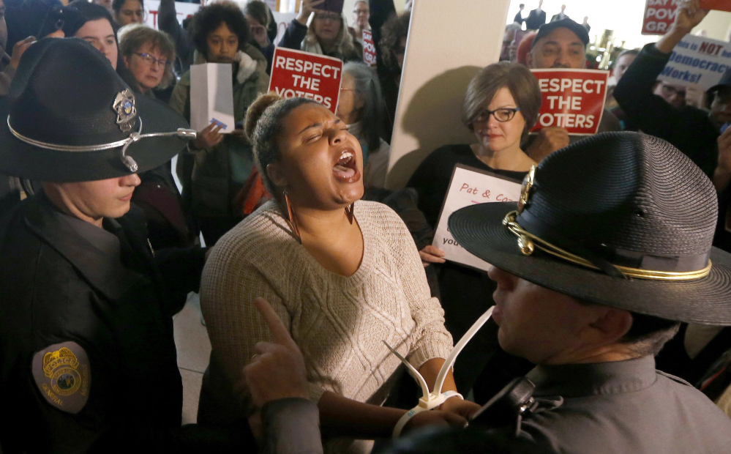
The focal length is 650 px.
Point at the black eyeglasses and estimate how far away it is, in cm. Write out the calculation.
Position in the image: (497, 114)
Edge pixels: (472, 120), (519, 109)
Size in pixels = √((519 − 472)² + (120 − 109)²) = 48 px
Physical size ≈ 11.6 cm
Depth = focal length × physical size ÷ size in pixels = 650 × 11.6 ÷ 48 = 157.1 cm
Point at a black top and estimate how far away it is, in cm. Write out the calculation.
Position in the image: (464, 278)
Edge pixels: (440, 149), (488, 397)
Size in pixels = √((488 − 440)² + (397 − 149)²) = 253 px
Physical size ≈ 63.0 cm
Depth = focal length × physical size ÷ size in pixels = 650 × 63.0 ÷ 253 = 161.9 cm
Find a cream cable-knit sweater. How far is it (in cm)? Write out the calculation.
Position in the image: (323, 302)
Edge pixels: (203, 277), (451, 337)
Size in pixels = √((451 − 203)² + (337 − 277)²) = 255 px
Physical size ≈ 46.3 cm
Depth = focal length × physical size ÷ size in pixels = 650 × 46.3 ÷ 255 = 118.0 cm
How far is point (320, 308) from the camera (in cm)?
116.0
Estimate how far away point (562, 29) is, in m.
1.664
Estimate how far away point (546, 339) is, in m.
0.916
